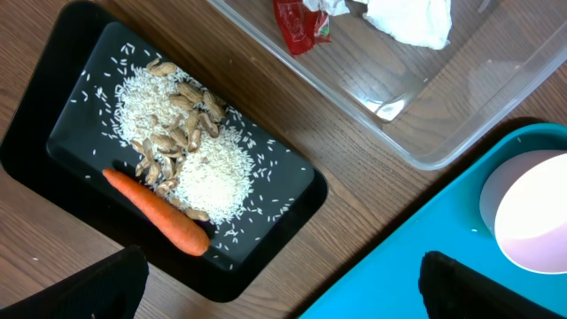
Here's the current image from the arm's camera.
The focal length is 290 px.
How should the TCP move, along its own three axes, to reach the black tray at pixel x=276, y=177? 0.8 cm left, 7.8 cm down, 19.3 cm forward
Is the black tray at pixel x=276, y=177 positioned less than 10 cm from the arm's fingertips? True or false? false
